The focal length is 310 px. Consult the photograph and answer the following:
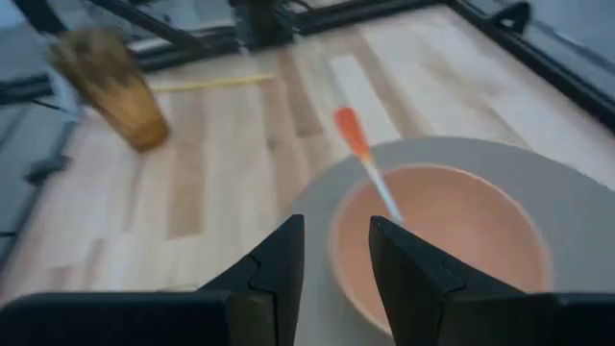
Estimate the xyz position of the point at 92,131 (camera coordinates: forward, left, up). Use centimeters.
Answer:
(51.1, 35.8, 7.4)

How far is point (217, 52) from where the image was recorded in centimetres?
61.4

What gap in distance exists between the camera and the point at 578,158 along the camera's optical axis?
0.339 metres

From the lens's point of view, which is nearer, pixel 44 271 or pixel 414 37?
pixel 44 271

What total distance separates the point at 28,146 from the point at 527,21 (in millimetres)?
854

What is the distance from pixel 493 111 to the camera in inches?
16.01

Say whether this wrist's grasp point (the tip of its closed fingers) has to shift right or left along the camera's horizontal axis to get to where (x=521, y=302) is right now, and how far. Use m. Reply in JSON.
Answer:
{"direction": "right", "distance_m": 0.017}

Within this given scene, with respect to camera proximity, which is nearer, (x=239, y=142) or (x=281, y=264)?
(x=281, y=264)

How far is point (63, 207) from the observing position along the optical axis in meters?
0.407

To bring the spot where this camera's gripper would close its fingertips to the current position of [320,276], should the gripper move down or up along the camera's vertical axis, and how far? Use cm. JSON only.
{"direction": "down", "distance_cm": 7.7}

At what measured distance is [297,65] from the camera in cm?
55.3

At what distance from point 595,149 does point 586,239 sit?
0.420 feet

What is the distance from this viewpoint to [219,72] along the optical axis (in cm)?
57.5

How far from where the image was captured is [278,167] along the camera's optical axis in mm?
398

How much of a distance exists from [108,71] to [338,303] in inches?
14.40

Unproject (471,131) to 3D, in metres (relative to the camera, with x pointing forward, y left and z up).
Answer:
(0.390, -0.205, 0.056)

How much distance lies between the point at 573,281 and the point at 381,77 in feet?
1.168

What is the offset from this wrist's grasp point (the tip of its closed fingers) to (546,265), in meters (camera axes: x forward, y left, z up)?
(0.090, -0.144, -0.040)

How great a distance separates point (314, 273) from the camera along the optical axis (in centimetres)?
29.7

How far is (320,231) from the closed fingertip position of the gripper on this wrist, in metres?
0.221

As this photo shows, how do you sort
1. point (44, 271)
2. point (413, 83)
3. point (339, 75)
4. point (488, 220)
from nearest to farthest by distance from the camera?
point (488, 220) → point (44, 271) → point (413, 83) → point (339, 75)

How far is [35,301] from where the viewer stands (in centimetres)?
3.5

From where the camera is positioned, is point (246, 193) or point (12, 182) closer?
point (246, 193)

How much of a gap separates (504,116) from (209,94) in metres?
0.446

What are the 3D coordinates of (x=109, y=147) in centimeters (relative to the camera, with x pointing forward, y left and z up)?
(47.6, 30.8, 4.4)

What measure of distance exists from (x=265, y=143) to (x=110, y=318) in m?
0.403

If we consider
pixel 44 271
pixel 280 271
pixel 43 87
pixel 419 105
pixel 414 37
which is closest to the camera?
pixel 280 271
